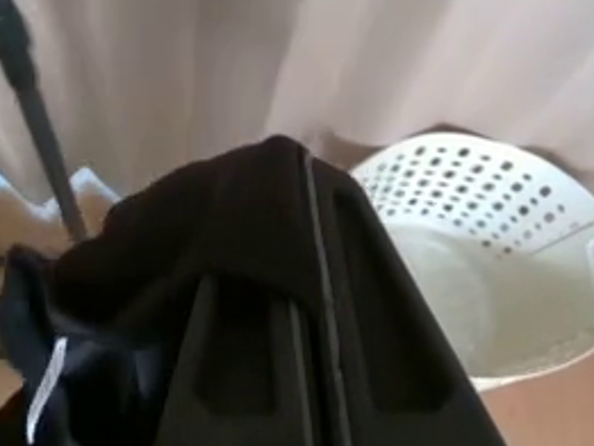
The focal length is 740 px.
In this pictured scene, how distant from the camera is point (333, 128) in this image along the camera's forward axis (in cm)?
115.2

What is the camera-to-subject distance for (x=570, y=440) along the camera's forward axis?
1.346 m

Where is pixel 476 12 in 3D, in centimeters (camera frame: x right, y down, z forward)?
(19.8, -23.4, 84.1)

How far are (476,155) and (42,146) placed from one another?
28.65 inches

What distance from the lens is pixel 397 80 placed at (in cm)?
97.8

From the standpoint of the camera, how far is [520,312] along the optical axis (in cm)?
131.9

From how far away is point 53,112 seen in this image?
1145 mm

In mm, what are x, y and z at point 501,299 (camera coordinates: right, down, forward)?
(365, 136, 1374)

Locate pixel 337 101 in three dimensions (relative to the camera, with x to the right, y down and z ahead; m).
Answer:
(0.058, -0.176, 1.087)

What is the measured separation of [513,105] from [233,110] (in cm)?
39.3

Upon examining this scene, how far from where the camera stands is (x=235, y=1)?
2.858ft

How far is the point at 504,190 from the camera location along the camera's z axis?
1.254m

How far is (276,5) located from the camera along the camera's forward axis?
829 mm

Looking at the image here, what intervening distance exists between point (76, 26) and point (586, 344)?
31.41 inches

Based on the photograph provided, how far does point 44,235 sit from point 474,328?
80.5cm

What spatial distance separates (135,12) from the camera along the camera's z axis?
0.872m

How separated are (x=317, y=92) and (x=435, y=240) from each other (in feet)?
1.627
